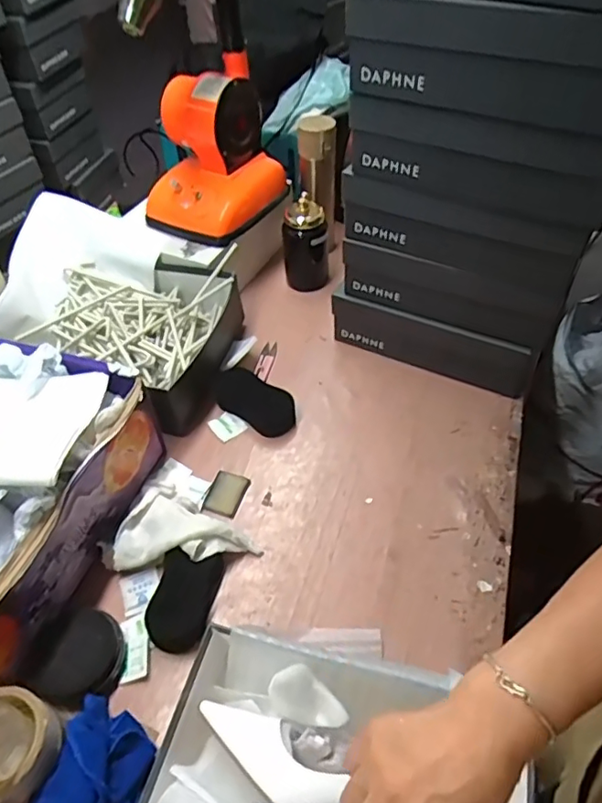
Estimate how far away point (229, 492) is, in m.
0.734
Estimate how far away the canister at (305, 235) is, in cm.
96.6
